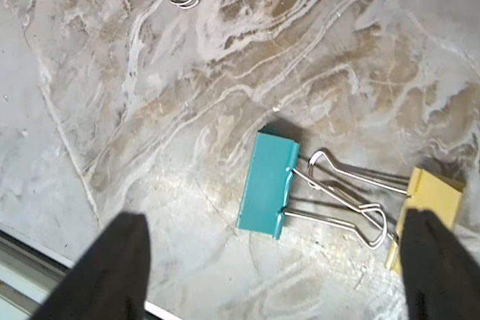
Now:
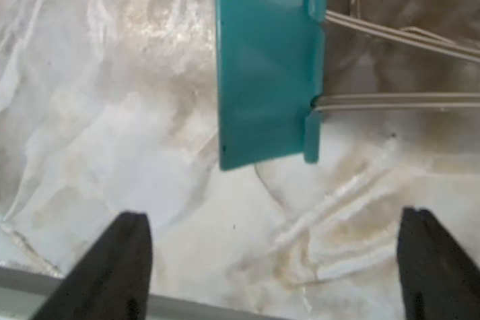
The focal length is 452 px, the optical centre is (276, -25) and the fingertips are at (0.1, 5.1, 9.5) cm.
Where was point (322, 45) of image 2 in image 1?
[290, 182]
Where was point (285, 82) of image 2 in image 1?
[272, 195]
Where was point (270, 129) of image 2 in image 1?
[260, 216]
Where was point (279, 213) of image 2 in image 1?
[255, 276]
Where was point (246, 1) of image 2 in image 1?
[264, 154]
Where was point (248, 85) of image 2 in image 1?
[256, 192]
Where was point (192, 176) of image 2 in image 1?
[217, 241]
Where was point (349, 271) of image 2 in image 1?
out of view
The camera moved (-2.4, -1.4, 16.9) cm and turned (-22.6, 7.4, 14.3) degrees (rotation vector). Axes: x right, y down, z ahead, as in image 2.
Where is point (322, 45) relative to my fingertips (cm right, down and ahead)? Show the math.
In image 1: (290, 182)
Lens distortion: small, but non-square pixels can throw off triangulation
Depth by eye ≈ 10.7 cm
Right of the camera ≈ 1.1 cm
Down from the camera ≈ 1.5 cm
Offset = (right, down, depth) − fingertips = (1.1, 1.5, 10.7) − (0.1, 5.1, 9.5) = (1.0, -3.6, 1.2) cm
Between the fingers? no
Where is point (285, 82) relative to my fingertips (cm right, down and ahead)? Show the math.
In image 1: (272, 195)
Lens distortion: small, but non-square pixels can throw off triangulation
Depth by eye ≈ 10.8 cm
Right of the camera ≈ 0.2 cm
Down from the camera ≈ 2.4 cm
Offset = (right, down, depth) − fingertips = (0.2, 2.4, 10.8) − (0.1, 5.1, 9.5) = (0.1, -2.7, 1.3) cm
Between the fingers? no
